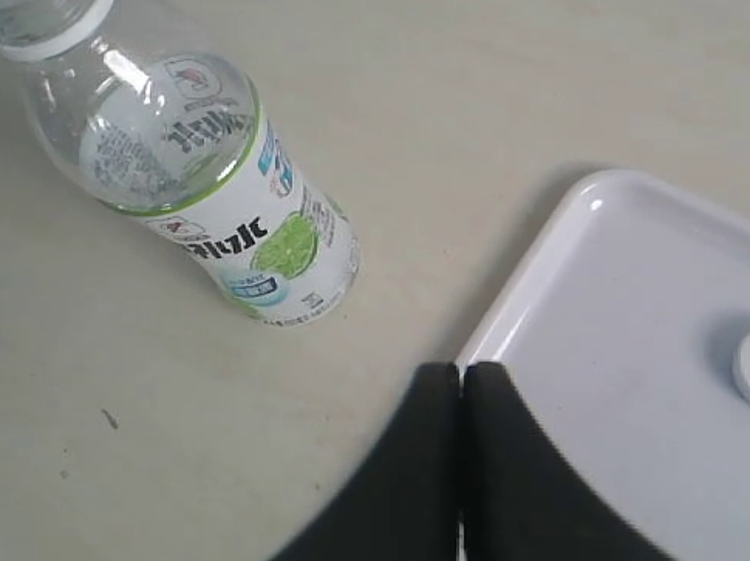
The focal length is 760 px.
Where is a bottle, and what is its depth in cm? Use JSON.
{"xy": [141, 113], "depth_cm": 25.2}
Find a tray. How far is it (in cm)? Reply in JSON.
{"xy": [619, 323], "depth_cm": 36.6}
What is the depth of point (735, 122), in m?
0.407
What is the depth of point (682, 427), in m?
0.341
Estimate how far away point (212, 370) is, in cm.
39.1
